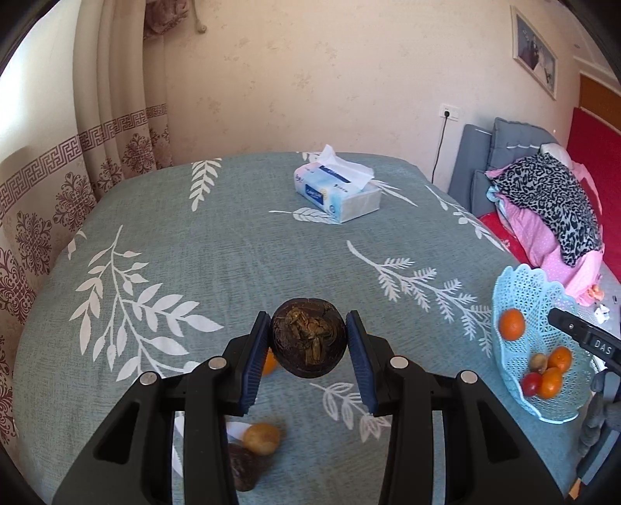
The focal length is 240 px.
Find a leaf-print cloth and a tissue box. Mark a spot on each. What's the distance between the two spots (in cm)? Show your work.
Leaf-print cloth: pixel (417, 265), depth ≈ 29.9 cm
Tissue box: pixel (326, 188), depth ≈ 34.7 cm
Offset across the image ≈ 16.5 cm
Depth offset = 34.7 − 29.9 = 4.8 cm
Total distance = √(offset across the image² + depth offset²) = √(16.5² + 4.8²) = 17.2 cm
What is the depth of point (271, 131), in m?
0.99
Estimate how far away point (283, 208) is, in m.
0.37
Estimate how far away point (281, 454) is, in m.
0.14
